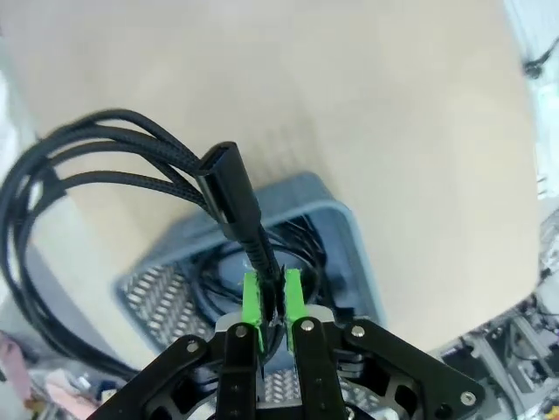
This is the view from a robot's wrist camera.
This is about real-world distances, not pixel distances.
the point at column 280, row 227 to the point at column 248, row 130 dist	0.11 metres
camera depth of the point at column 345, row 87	0.31 metres
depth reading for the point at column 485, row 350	1.28 metres
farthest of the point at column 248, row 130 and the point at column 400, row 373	the point at column 248, row 130
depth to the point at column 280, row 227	0.34 metres
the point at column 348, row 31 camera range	0.28 metres
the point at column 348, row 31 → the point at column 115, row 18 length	0.25 metres
